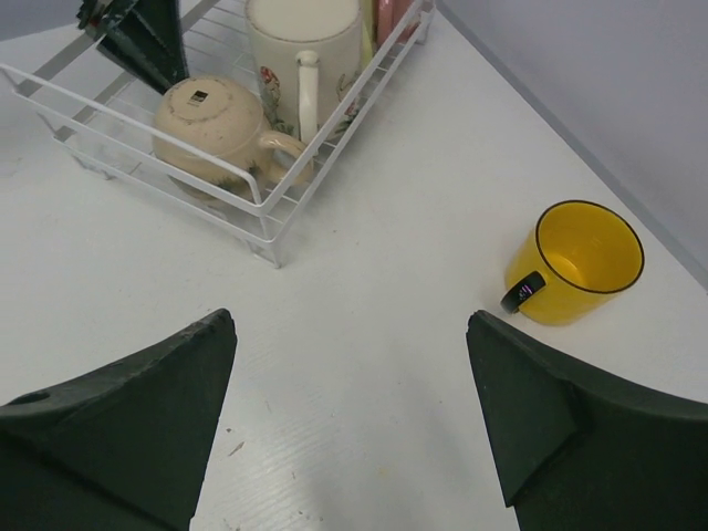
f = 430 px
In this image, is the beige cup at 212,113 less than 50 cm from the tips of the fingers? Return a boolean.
True
